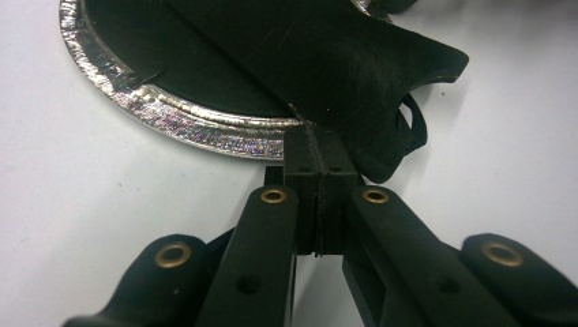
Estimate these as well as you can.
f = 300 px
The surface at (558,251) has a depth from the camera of 0.101 metres.
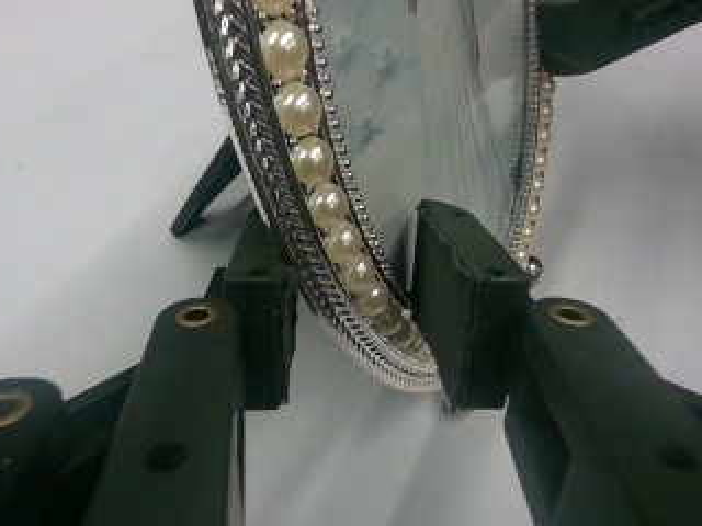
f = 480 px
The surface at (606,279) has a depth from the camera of 0.187 metres.
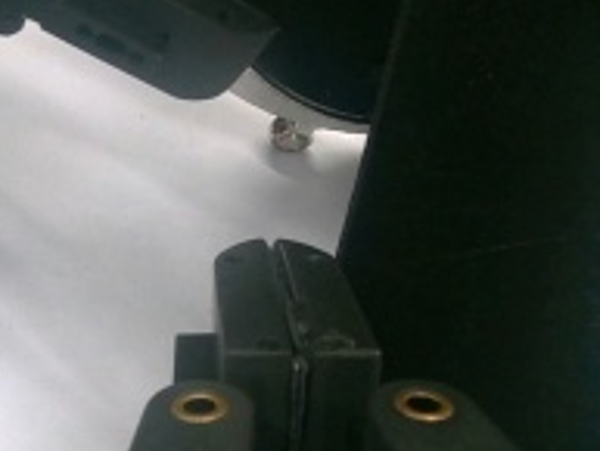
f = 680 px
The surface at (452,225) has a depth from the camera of 0.093 metres.
